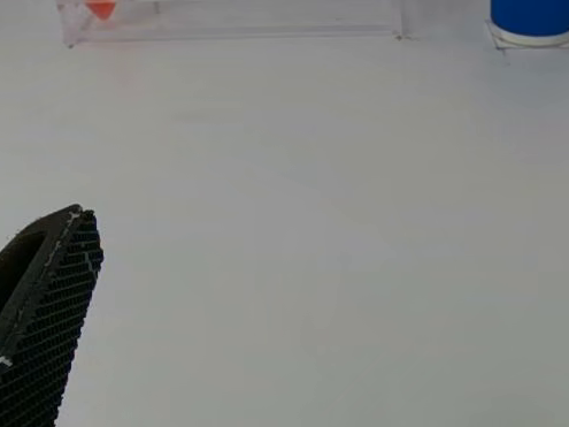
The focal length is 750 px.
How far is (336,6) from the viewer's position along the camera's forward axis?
0.534 metres

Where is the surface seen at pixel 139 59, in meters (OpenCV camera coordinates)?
(-0.097, -0.103, 0.517)

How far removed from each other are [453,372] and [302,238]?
10.2 centimetres

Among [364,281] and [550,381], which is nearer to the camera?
[550,381]

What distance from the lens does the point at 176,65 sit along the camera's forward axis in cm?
50.4

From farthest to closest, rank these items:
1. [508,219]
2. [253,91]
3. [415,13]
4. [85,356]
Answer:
[415,13]
[253,91]
[508,219]
[85,356]

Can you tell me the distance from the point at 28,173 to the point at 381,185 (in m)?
0.187

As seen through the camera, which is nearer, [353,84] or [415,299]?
[415,299]

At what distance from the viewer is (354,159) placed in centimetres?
40.2

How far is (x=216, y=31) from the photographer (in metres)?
0.541

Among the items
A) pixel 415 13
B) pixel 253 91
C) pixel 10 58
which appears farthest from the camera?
pixel 415 13

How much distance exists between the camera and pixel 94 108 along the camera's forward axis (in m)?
0.462

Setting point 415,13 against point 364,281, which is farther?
point 415,13

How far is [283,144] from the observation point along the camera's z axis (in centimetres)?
41.9

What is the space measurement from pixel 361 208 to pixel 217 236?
71mm

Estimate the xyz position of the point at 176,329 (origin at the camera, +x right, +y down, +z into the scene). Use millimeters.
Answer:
(-43, 47, 305)

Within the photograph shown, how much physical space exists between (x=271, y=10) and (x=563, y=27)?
200 mm

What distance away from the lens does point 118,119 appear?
1.475ft

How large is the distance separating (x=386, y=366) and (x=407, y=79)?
0.795 ft

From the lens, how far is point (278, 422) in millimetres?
263

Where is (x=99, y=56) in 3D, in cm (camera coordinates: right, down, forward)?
(-12.5, -10.6, 52.3)

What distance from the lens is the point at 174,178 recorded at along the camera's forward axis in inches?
15.58

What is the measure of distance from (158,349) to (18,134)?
0.204 meters
